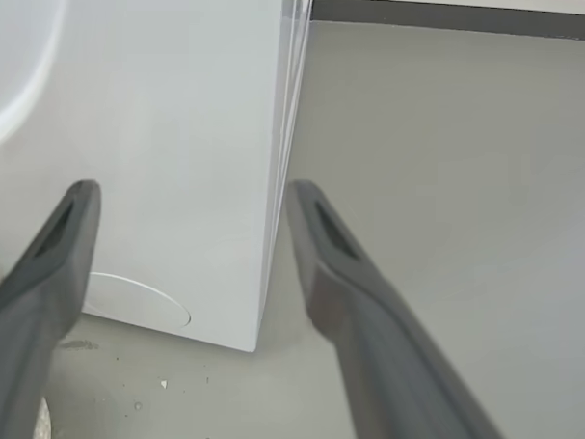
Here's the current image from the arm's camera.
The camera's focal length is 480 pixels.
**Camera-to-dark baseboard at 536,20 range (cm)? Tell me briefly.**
Maybe 77.5 cm.

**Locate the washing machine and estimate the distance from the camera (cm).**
150,68, 18.6 cm

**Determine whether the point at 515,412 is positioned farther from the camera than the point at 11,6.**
yes

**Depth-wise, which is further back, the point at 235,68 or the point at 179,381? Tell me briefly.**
The point at 179,381 lies farther out.

